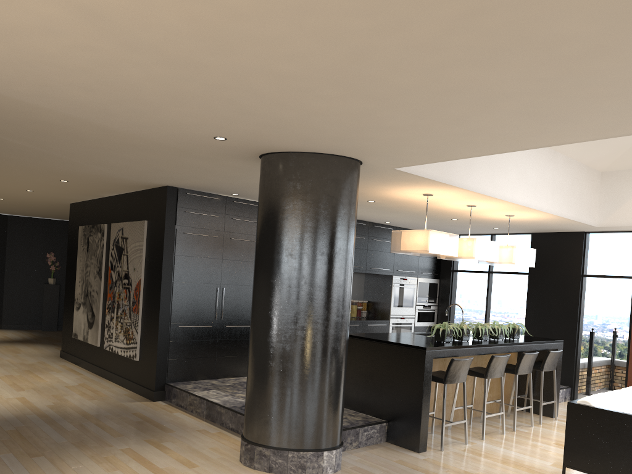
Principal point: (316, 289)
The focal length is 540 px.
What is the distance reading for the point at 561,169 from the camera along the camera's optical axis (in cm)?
724

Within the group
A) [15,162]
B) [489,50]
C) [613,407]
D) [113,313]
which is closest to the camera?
[489,50]

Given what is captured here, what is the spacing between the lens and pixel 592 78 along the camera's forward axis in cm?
265

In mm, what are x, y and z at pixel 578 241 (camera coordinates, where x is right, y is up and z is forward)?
(4244, 779, 8805)

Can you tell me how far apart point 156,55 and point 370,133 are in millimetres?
1661

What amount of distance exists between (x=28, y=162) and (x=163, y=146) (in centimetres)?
214

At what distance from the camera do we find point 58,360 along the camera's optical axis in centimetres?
938

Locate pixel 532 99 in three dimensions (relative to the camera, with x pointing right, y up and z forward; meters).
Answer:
(1.19, 1.04, 2.99)

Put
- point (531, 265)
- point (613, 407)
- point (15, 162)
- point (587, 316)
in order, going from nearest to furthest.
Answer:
point (613, 407), point (15, 162), point (531, 265), point (587, 316)

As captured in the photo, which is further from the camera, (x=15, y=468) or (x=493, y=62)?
(x=15, y=468)

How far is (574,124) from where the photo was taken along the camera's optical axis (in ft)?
11.1

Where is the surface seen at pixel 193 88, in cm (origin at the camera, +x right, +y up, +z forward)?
(-72, 117, 318)

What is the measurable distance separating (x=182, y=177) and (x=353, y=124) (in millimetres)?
3087

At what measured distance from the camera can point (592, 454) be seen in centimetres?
462

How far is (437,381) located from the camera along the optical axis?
5.72 metres

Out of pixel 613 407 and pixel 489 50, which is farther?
pixel 613 407

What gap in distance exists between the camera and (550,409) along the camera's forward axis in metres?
7.48

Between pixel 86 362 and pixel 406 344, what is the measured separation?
553 centimetres

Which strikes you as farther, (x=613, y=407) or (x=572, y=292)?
(x=572, y=292)

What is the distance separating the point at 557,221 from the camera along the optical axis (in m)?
7.77

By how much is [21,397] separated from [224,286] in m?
2.83

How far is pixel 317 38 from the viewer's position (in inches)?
95.1

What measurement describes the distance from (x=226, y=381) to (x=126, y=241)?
7.96 ft
